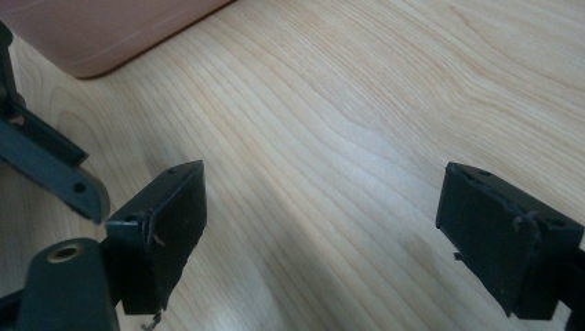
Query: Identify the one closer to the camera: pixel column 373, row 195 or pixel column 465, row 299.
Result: pixel column 465, row 299
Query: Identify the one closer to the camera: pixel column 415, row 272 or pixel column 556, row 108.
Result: pixel column 415, row 272
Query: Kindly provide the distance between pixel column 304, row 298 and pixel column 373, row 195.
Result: 51 mm
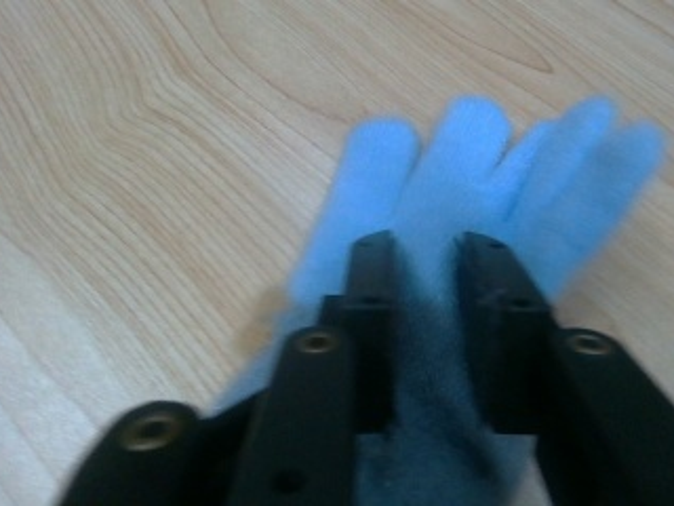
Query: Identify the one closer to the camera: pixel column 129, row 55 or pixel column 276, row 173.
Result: pixel column 276, row 173
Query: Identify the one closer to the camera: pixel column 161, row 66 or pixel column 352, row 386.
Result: pixel column 352, row 386
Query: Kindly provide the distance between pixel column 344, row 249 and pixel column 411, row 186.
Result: 25 mm
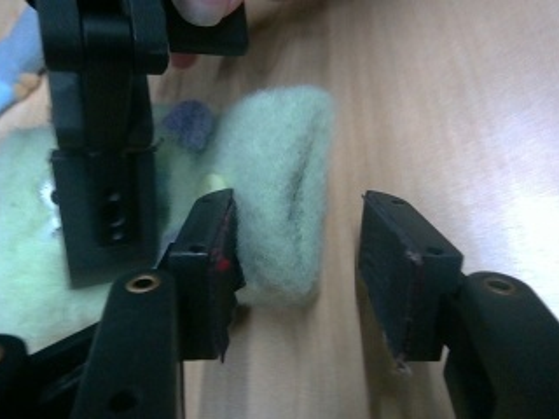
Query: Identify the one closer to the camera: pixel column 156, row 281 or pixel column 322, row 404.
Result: pixel column 156, row 281
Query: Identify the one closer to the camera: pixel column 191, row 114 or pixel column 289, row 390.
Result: pixel column 289, row 390
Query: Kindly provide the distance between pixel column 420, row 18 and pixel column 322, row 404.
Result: 141 mm
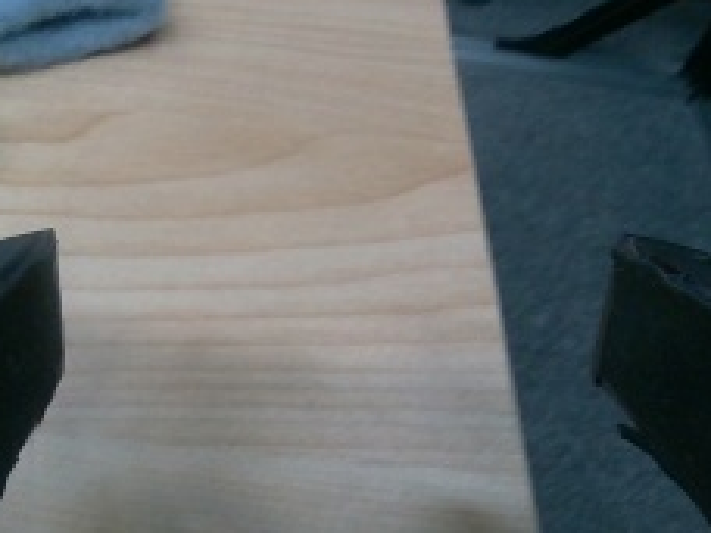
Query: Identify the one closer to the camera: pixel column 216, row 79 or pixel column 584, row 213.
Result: pixel column 216, row 79
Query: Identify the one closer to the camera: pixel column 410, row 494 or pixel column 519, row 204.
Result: pixel column 410, row 494
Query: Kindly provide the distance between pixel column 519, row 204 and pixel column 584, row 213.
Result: 98 mm
